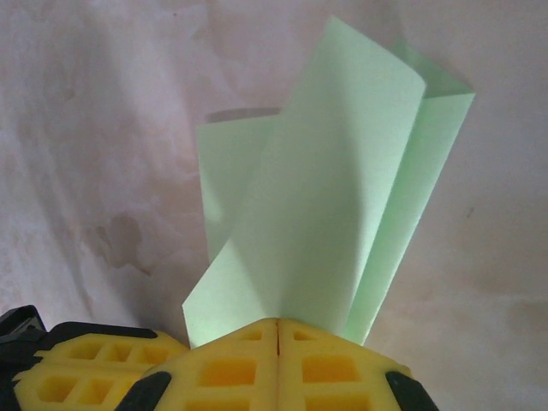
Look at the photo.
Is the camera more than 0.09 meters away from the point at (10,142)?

yes

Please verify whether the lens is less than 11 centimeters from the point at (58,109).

no

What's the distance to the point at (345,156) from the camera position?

7.5 centimeters

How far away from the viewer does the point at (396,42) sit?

7.3 centimeters

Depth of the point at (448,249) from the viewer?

7.3 centimeters

